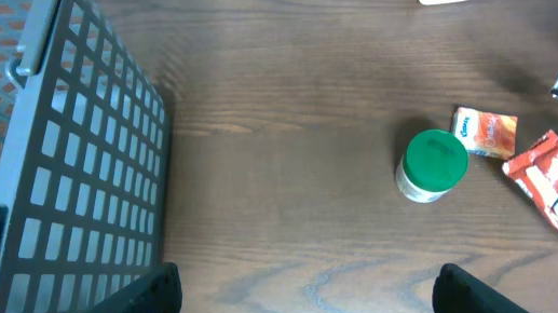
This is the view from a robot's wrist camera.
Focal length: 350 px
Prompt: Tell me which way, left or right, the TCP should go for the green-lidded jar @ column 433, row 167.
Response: right

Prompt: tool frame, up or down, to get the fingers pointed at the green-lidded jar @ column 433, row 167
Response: down

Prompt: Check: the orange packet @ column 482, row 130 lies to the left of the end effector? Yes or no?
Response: no

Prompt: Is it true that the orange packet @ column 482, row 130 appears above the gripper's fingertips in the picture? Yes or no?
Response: yes

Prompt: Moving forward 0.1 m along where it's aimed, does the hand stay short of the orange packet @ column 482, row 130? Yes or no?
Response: yes

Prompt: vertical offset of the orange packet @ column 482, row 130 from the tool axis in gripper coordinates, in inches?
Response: down 3.5

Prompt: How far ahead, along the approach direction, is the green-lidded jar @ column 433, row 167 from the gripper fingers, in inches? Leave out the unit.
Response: 10.2

